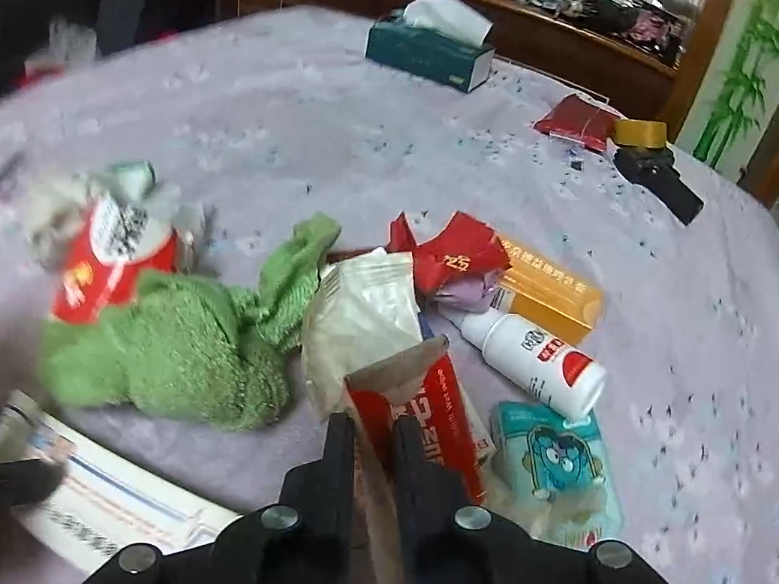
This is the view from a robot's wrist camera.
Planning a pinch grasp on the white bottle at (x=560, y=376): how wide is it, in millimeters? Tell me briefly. The estimated width of the white bottle at (x=560, y=376) is 28 mm.
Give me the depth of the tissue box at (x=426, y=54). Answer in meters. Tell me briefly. Measured from the camera, the tissue box at (x=426, y=54) is 0.498 m away.
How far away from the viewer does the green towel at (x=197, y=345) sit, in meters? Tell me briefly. In camera coordinates, the green towel at (x=197, y=345) has a depth of 0.151 m.
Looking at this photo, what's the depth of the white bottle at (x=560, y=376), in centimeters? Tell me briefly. The distance from the camera to the white bottle at (x=560, y=376) is 19.2 cm.
